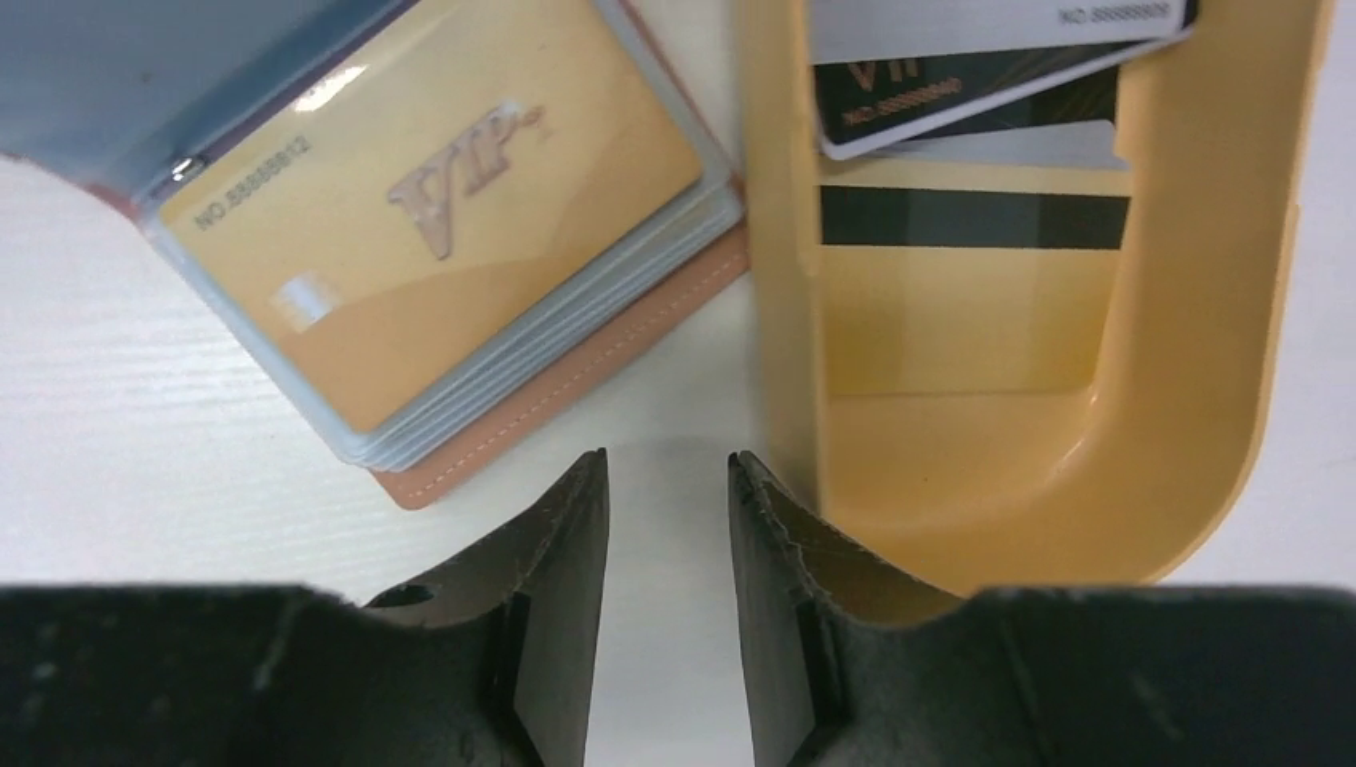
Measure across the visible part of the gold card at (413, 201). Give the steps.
Actual size ≈ 8.6 cm
Opposite edges: (255, 324), (620, 43)
Size in the image = √((620 − 255)² + (324 − 43)²) = 461 px
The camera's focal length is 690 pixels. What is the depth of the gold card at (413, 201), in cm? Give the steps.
Distance from the camera = focal length × actual size ÷ size in the image = 690 × 8.6 ÷ 461 = 12.9 cm
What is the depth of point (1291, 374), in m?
0.198
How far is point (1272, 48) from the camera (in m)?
0.134
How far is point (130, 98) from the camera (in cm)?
12.4
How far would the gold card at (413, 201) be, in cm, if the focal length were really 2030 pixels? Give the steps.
Distance from the camera = focal length × actual size ÷ size in the image = 2030 × 8.6 ÷ 461 = 37.9 cm
